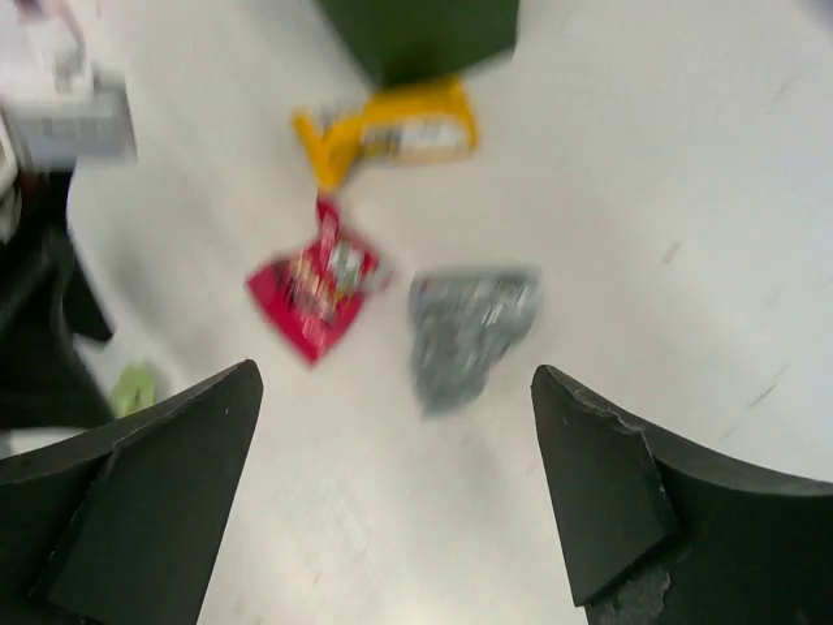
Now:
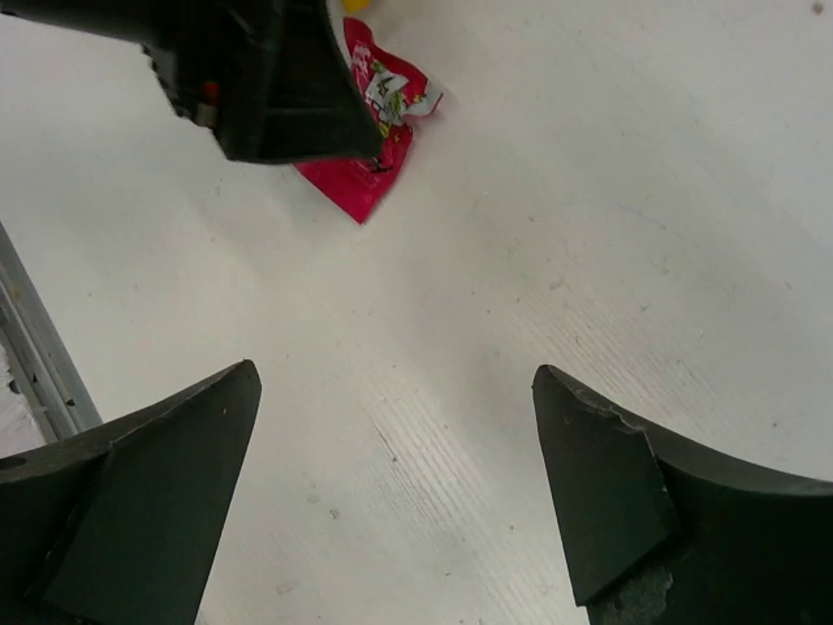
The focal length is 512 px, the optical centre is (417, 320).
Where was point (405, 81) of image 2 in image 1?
[361, 256]
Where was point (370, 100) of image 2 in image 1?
[330, 270]
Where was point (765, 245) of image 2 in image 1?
hidden
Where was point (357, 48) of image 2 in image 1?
[324, 224]
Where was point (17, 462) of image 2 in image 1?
on the gripper
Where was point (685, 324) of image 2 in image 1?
hidden
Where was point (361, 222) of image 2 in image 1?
[312, 366]
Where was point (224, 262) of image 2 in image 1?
[184, 383]
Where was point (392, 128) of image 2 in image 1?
[344, 296]
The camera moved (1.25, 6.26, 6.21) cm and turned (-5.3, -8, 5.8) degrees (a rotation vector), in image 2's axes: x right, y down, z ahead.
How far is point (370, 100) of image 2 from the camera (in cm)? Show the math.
Same point in image 1: (330, 270)
Lens distortion: small
Without the rotation = (330, 270) rotated by (5.3, 8, -5.8) degrees = (395, 228)
Parallax in y = 228 - 100 = 128 px
Pixels from centre = 228 - 320 = -92 px
Depth = (focal length × move down - pixels from centre × move ahead) / parallax = (512 × 6.26 - (-92) × 6.21) / 128 = (3205.12 - (-571.32)) / 128 = 3776.44 / 128 = 29.5 cm
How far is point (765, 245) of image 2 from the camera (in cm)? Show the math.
Same point in image 1: hidden, so can't triangulate
Depth ≈ 25.7 cm
